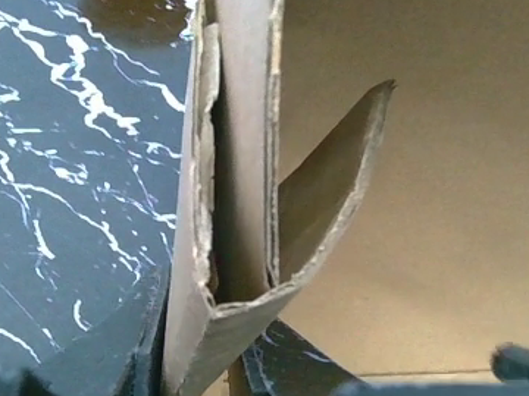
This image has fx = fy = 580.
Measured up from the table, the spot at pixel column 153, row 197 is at 0.0 cm.
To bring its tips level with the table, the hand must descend 11.8 cm.
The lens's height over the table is 24.4 cm.
